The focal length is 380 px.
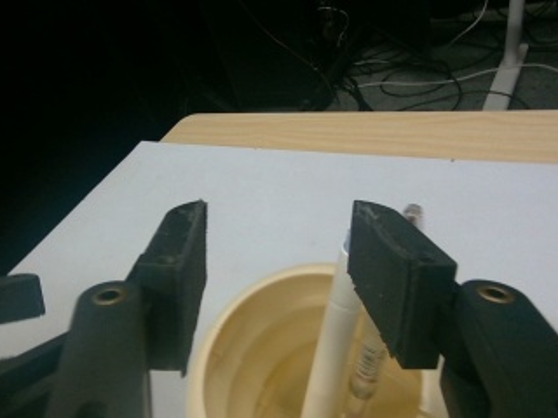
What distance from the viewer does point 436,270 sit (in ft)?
0.233

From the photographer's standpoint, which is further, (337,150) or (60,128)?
(60,128)

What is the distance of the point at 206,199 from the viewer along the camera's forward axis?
385 mm

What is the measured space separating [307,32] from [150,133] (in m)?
0.703

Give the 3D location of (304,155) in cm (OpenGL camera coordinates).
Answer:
(2.4, 5.4, -38.8)

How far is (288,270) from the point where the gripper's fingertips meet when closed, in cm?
5.7

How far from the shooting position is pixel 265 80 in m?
1.481

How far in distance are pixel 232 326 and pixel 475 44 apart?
6.109ft

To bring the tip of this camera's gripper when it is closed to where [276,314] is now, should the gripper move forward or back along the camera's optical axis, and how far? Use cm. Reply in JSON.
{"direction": "forward", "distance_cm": 6.0}

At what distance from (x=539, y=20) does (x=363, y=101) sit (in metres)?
0.770

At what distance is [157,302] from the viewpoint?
0.215 ft

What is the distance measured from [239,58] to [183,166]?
1086mm

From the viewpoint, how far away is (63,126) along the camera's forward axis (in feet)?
3.394

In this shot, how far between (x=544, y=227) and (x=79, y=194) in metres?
1.141

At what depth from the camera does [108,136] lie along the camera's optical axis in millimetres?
1169

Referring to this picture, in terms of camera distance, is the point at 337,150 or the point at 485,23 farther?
the point at 485,23

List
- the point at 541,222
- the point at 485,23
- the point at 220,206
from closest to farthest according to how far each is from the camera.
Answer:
the point at 541,222
the point at 220,206
the point at 485,23

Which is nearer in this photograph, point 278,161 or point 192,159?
point 278,161

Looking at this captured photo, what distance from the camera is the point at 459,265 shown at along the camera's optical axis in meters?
0.255

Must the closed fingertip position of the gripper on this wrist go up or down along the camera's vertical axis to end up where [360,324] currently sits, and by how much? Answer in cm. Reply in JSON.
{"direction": "down", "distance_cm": 3.7}

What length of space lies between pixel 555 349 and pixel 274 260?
0.820ft

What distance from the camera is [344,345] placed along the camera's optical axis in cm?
14.8

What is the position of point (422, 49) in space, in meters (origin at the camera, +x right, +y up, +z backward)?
(0.555, 0.623, -1.525)

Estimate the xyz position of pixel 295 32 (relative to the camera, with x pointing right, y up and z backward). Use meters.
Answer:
(0.056, 0.638, -1.370)

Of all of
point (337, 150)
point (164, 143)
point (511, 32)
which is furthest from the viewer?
point (511, 32)

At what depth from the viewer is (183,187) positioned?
413mm

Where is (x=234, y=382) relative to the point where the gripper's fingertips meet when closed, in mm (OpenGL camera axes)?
(-18, -69, -51)
